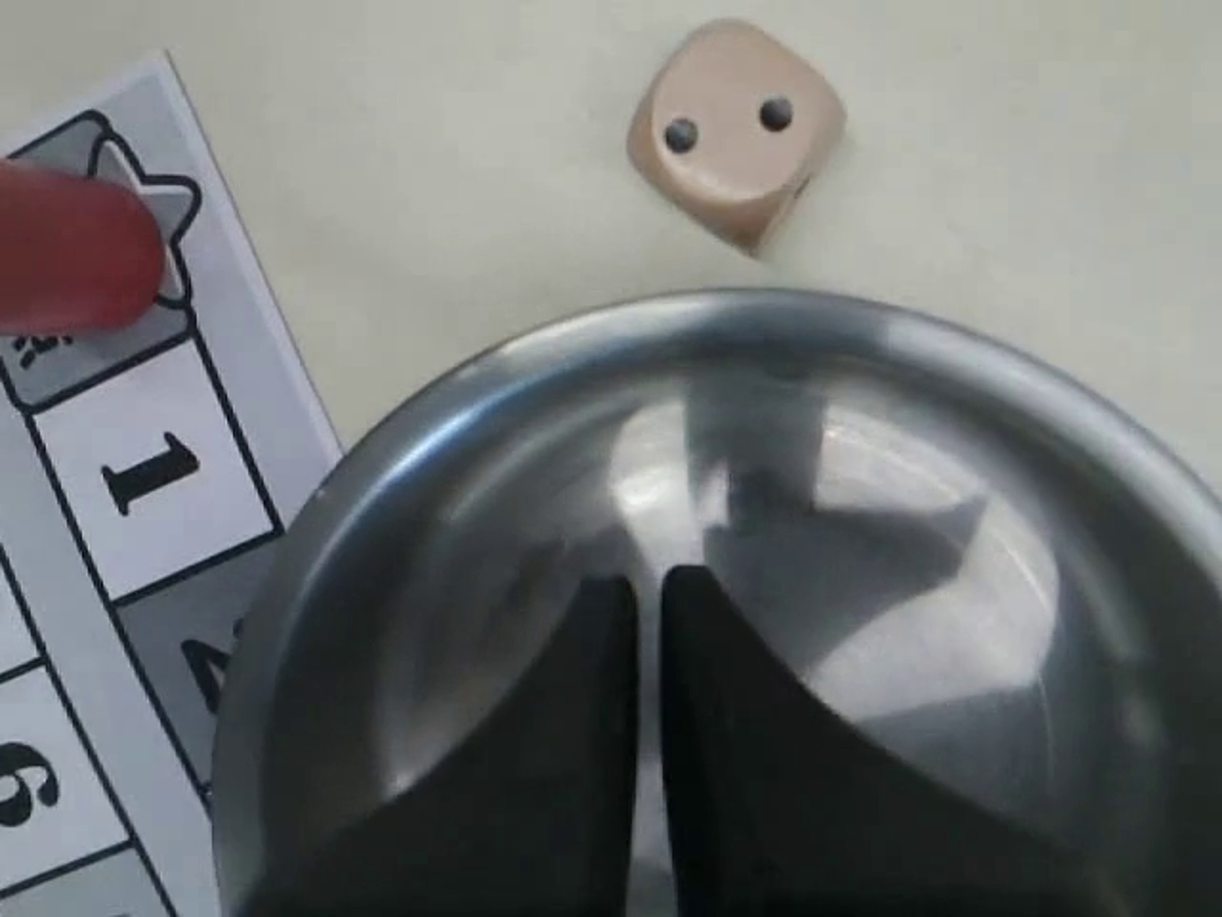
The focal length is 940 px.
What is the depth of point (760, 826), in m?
0.061
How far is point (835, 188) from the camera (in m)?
0.182
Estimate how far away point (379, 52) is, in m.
0.194
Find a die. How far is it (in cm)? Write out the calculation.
Pixel: (739, 130)
Edge pixels: (677, 206), (791, 50)
Span in the image = sqrt((791 - 677)**2 + (206 - 50)**2) = 193 px
Physical span ~ 3.1 cm
Distance = focal length * physical span / span in the image = 940 * 3.1 / 193 = 15.1 cm
